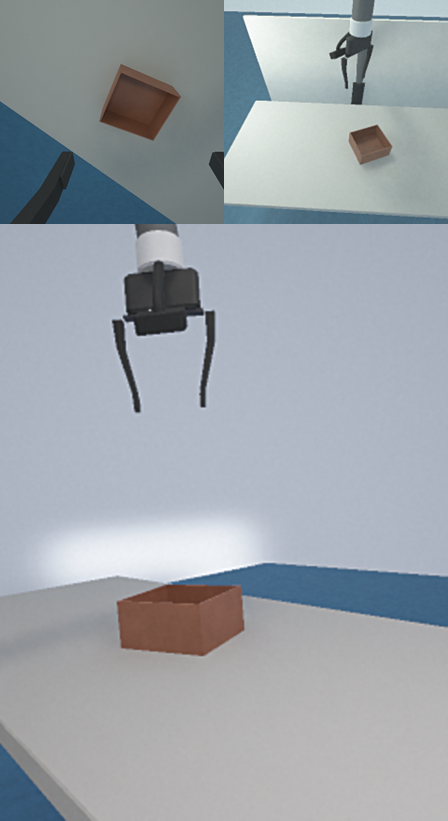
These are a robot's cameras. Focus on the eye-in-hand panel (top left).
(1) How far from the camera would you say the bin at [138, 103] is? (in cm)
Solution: That's 46.3 cm.
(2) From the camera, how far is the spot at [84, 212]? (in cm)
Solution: Close to 201.3 cm.
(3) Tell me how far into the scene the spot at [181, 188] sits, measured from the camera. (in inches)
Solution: The spot at [181, 188] sits about 24.4 in away.
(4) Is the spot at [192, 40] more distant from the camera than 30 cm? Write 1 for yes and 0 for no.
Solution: 1
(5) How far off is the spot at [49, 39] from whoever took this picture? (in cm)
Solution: Approximately 40.4 cm.
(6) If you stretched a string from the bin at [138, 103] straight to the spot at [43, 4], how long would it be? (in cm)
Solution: Close to 32.1 cm.
